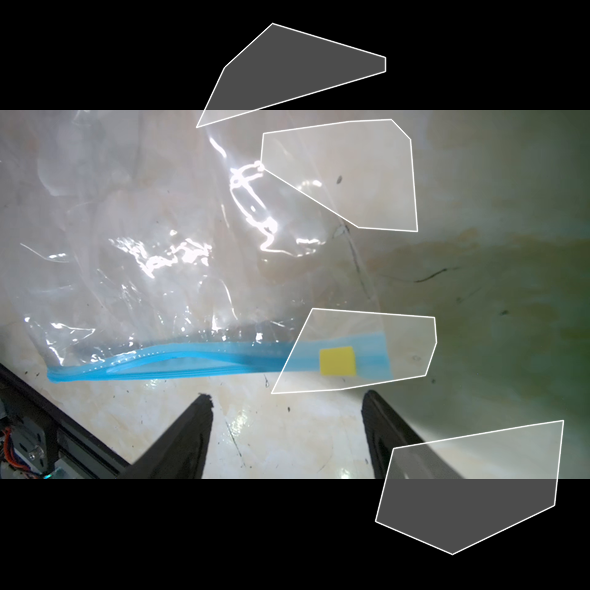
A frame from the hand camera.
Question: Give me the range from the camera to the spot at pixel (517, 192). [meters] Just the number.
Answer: 0.074

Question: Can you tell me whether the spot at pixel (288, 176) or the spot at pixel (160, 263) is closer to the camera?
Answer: spot at pixel (288, 176)

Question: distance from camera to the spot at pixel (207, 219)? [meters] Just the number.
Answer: 0.118

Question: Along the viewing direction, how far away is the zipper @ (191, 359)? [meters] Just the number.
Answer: 0.140

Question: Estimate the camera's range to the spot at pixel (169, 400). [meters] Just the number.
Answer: 0.157

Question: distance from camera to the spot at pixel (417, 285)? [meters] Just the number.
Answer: 0.090

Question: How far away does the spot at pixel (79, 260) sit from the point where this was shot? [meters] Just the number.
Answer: 0.161

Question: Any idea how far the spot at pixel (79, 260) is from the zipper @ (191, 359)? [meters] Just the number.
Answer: 0.118

